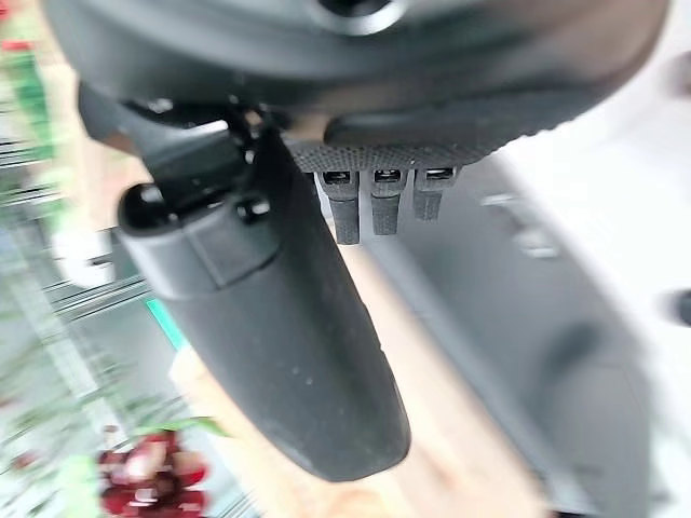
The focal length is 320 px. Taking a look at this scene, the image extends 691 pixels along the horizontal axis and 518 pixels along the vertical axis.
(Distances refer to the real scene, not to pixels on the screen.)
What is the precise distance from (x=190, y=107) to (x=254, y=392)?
56mm

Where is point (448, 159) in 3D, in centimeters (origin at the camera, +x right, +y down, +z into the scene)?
(2.6, -2.7, 8.1)

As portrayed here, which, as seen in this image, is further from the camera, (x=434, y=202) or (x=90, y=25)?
(x=434, y=202)

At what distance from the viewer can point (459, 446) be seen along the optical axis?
0.310m

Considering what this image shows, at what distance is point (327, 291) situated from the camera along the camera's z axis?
0.227 ft

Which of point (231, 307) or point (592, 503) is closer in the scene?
point (231, 307)

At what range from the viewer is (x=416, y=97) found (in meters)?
0.048

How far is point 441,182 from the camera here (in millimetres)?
120

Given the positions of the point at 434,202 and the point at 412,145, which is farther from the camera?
the point at 434,202

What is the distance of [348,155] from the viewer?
7.8 cm

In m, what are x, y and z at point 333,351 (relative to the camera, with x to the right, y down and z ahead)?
(-0.003, 0.018, 0.072)

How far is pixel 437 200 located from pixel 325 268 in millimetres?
91

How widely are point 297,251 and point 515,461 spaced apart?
358 mm

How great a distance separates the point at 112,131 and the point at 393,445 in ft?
0.319

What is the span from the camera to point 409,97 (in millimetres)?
48

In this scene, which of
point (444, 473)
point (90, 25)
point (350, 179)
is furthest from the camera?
point (444, 473)

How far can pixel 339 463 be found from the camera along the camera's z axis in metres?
0.086

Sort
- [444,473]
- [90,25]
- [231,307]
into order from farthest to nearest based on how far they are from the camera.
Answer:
1. [444,473]
2. [231,307]
3. [90,25]

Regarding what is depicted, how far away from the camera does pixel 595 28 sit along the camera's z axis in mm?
42

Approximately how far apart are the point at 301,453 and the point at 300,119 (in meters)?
0.077

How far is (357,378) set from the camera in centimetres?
7.8

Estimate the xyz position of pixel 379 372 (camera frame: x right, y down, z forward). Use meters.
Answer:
(0.009, 0.028, 0.086)

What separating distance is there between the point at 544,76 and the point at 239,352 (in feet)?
0.226
